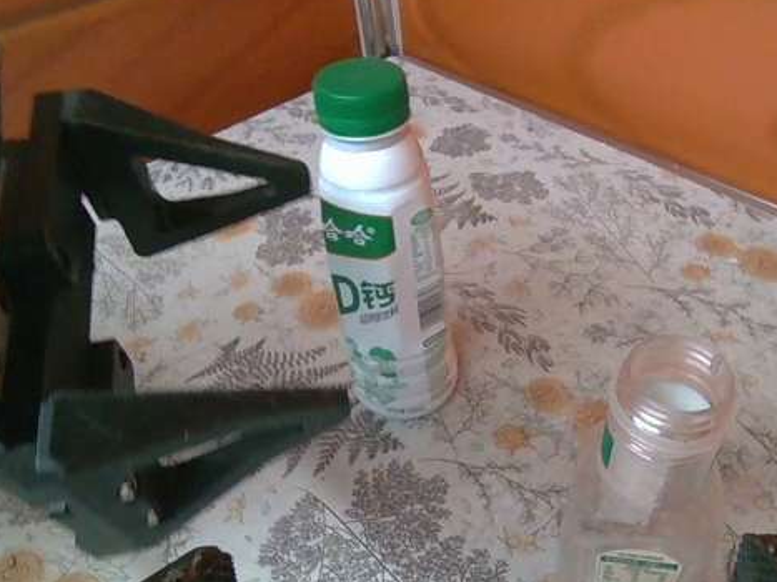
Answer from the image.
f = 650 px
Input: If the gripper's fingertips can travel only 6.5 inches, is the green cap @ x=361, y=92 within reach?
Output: No.
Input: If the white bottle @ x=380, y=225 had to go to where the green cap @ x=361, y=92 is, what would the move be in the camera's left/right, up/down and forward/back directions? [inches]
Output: Left by 0.1 inches, up by 1.9 inches, back by 1.2 inches.
